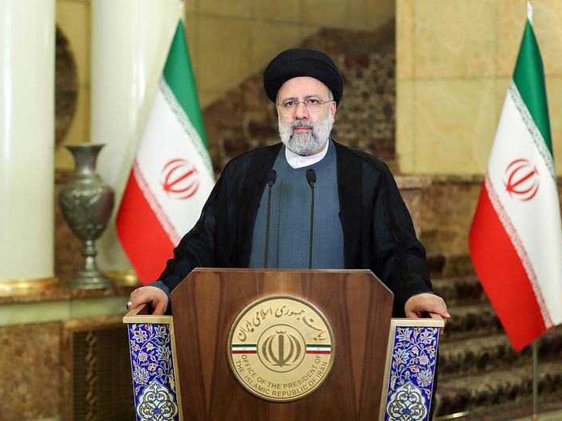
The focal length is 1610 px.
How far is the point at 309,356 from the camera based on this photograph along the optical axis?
395 centimetres

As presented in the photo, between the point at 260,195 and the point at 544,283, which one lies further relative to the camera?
the point at 544,283

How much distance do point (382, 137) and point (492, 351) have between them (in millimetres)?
5787

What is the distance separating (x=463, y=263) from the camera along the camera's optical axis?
12.9m

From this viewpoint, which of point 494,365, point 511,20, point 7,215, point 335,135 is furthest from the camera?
point 335,135

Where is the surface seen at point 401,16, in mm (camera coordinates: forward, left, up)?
(13805, -1039, 1671)

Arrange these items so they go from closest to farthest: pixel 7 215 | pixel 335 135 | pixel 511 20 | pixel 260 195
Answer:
pixel 260 195 < pixel 7 215 < pixel 511 20 < pixel 335 135

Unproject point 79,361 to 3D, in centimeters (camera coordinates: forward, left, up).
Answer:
(858, 108, -81)

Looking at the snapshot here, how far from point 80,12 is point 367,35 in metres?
6.52

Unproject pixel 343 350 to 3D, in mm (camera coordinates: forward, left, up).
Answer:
(3993, -155, -348)

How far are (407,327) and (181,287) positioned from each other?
594 millimetres

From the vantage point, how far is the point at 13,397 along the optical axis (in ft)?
26.9

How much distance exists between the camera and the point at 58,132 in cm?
1361

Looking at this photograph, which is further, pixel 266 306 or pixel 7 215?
pixel 7 215

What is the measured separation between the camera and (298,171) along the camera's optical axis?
544 centimetres

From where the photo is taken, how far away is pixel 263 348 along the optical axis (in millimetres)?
3955

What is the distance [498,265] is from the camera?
860 cm

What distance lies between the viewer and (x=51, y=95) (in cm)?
883

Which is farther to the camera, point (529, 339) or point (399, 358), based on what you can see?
point (529, 339)

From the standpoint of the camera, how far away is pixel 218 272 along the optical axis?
159 inches

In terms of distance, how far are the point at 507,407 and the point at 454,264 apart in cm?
258

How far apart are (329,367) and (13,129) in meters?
4.80

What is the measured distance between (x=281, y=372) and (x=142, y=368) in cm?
57
